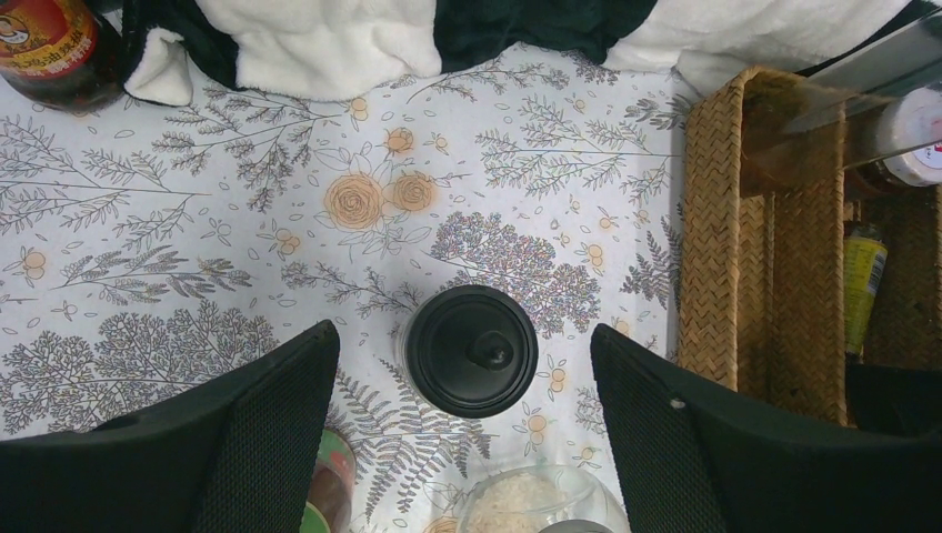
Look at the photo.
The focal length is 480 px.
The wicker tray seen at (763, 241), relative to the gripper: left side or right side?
right
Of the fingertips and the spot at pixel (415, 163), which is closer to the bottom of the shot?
the fingertips
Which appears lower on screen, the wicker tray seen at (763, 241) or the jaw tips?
the jaw tips
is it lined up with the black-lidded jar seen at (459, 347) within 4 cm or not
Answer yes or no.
no
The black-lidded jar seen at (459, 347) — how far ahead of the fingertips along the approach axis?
approx. 3.1 cm
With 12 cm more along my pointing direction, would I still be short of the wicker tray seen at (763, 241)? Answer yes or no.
yes
